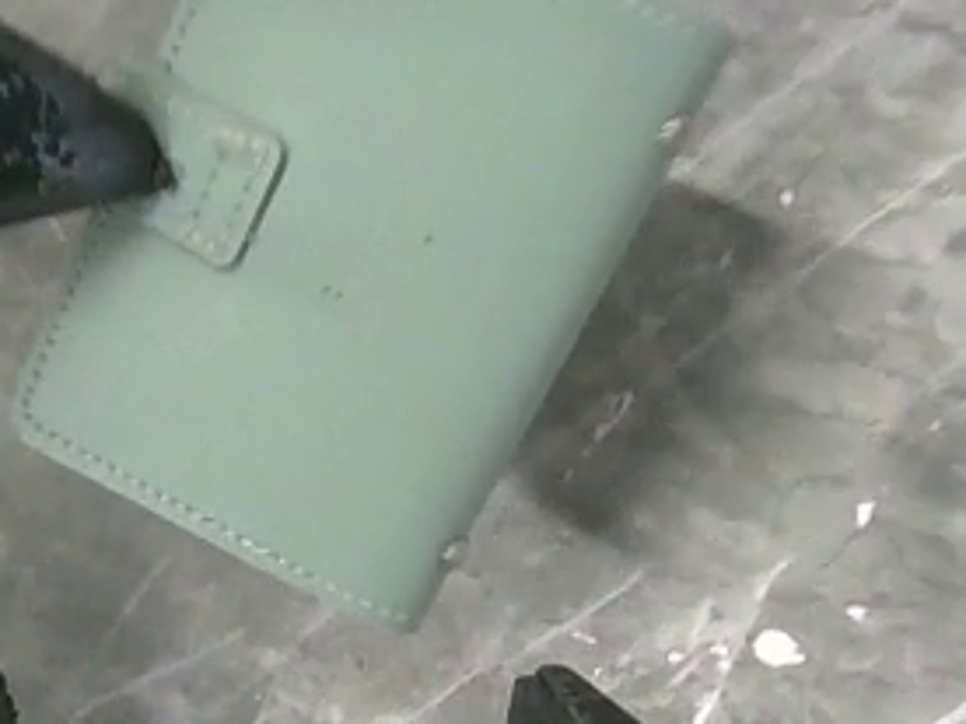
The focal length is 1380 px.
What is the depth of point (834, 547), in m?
0.245
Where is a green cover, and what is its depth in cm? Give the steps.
Location: (418, 113)
Endpoints: (155, 120), (574, 338)
Span in pixels = √((574 − 155)² + (338 − 120)²) = 472 px
Physical span ≈ 7.3 cm
Distance = focal length × physical span / span in pixels = 1380 × 7.3 / 472 = 21.3 cm
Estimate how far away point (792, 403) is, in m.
0.248
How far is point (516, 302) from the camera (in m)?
0.199
